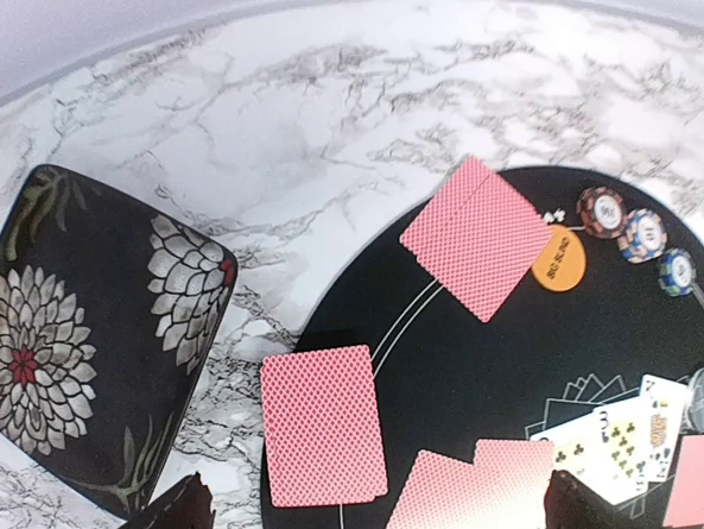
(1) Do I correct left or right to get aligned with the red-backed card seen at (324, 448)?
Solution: left
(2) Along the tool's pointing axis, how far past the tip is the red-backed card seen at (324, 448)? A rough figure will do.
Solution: 11 cm
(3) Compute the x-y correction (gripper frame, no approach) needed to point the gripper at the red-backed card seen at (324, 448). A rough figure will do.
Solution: 3 cm left; 9 cm down
